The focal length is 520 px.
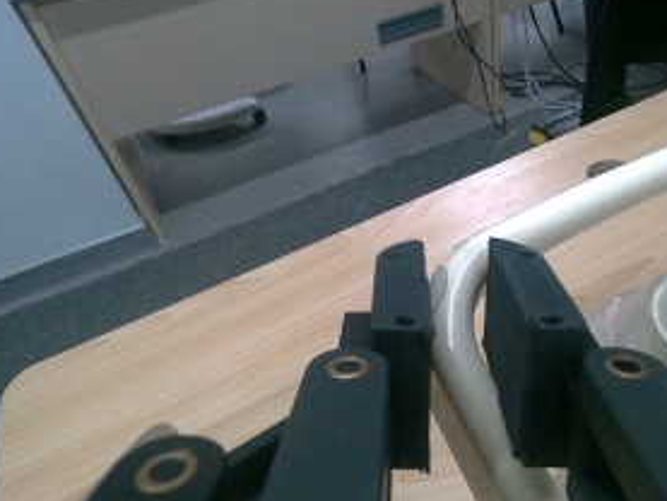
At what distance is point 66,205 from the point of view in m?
1.409

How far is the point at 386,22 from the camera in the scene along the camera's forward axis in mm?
1460

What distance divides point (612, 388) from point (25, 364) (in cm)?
145.5

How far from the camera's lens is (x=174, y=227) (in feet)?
5.244

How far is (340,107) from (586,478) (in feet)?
6.491

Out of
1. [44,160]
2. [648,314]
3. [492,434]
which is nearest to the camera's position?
[492,434]

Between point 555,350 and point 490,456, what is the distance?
24 millimetres

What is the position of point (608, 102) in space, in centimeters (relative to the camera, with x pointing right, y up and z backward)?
(76.1, 41.2, -136.6)

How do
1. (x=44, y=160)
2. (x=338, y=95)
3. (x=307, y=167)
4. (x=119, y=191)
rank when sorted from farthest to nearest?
(x=338, y=95) → (x=307, y=167) → (x=119, y=191) → (x=44, y=160)

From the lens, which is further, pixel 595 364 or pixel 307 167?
pixel 307 167

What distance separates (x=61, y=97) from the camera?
4.150 ft

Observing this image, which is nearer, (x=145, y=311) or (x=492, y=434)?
(x=492, y=434)

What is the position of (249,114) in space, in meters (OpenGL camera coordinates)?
(-0.308, 0.512, -2.033)

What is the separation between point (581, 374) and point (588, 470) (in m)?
0.013

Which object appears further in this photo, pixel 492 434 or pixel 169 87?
pixel 169 87

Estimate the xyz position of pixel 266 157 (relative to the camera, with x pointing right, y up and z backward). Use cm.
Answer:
(-21.8, 31.0, -179.9)

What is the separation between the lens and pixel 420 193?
1477 mm

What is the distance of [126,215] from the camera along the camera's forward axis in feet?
4.883

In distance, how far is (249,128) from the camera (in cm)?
196.7

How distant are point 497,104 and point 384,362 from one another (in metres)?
1.758

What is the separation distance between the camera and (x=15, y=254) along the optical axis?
1433 millimetres

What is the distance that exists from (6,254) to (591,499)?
5.255ft

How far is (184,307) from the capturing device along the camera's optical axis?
45.8 centimetres
